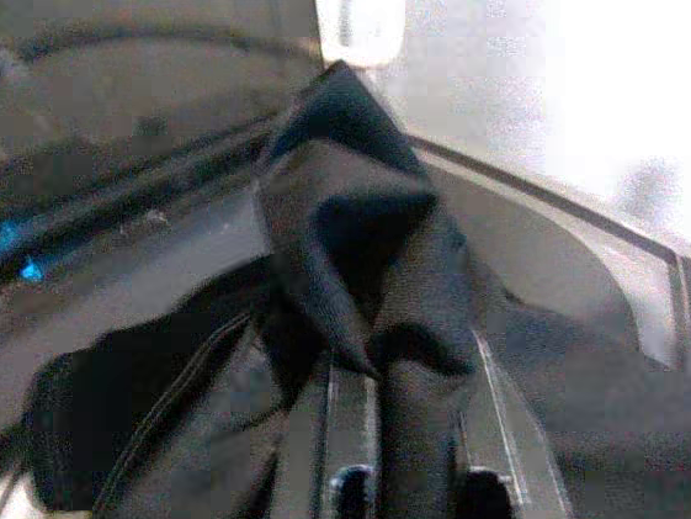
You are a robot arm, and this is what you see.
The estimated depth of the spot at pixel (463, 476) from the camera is 2.6 inches.
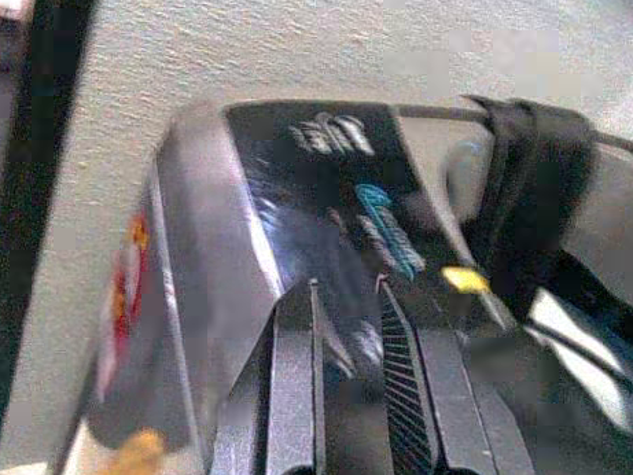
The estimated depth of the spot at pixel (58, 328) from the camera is 21.8 inches.
